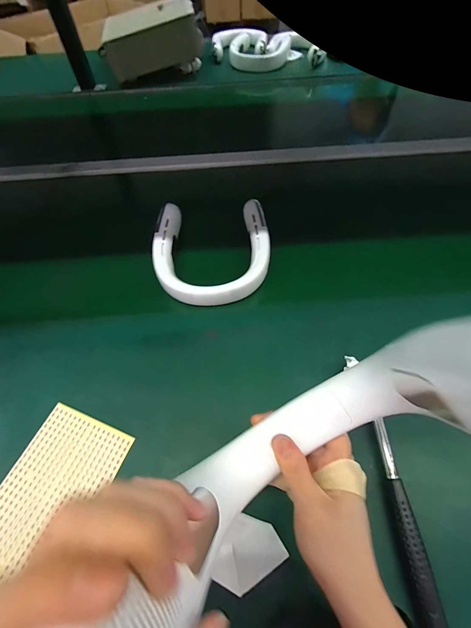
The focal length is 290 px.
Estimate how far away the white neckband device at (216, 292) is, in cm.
48.3
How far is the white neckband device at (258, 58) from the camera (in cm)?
97.6
